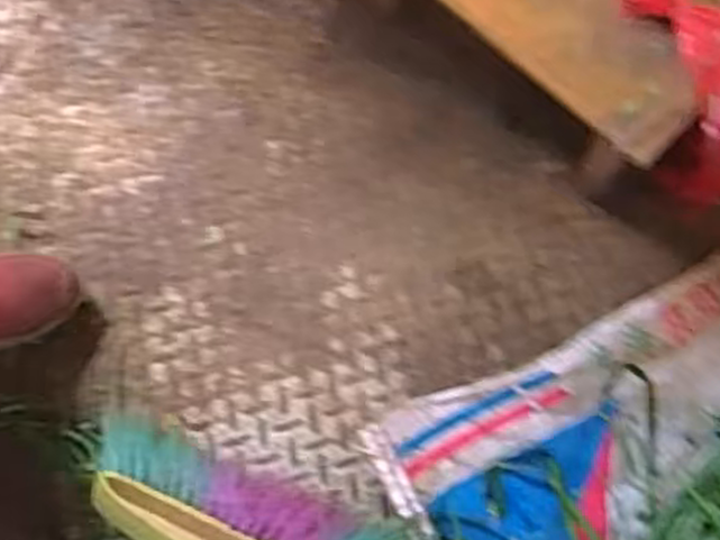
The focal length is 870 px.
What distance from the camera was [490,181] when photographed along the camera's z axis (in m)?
1.055

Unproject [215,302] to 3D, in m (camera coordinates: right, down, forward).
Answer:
(-0.167, 0.037, 1.040)

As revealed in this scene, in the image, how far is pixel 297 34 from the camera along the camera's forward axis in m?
1.114

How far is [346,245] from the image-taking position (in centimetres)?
104.9

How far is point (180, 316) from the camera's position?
1.039 m

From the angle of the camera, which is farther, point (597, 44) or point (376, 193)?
point (376, 193)

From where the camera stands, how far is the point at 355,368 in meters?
1.004

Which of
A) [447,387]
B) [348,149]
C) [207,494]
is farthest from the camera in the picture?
[348,149]

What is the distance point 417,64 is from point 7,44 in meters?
0.517

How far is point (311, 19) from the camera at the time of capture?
112.4 centimetres

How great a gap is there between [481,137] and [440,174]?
0.070m

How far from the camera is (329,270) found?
3.394 feet

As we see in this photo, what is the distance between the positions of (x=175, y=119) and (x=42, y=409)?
14.72 inches

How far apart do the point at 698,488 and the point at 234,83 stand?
728mm

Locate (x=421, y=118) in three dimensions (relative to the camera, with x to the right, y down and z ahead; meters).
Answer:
(0.078, -0.191, 1.090)

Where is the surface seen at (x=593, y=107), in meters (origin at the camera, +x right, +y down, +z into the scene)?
(0.241, -0.168, 0.877)

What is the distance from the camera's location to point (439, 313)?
1.014 m

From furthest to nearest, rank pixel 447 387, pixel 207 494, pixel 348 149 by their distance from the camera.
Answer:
1. pixel 348 149
2. pixel 447 387
3. pixel 207 494

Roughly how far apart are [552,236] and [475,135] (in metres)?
0.162

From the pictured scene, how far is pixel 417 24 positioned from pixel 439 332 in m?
0.405

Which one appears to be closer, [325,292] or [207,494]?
[207,494]

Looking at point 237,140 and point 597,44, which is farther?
point 237,140

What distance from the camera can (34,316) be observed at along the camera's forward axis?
3.170ft
